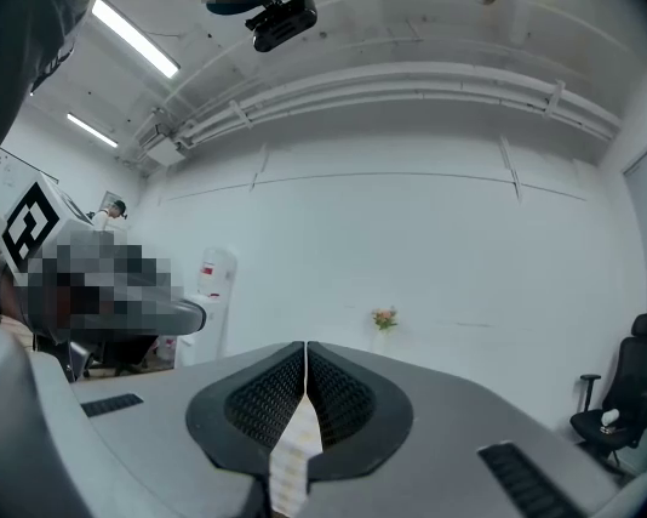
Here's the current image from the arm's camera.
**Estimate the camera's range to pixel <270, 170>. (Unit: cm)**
170.7 cm

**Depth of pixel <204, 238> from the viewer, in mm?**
1827 mm

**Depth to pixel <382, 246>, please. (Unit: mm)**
1196 mm

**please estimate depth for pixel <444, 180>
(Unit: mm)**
1140 mm

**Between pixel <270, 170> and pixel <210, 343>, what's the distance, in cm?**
174.1 cm

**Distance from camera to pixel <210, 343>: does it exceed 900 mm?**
Yes

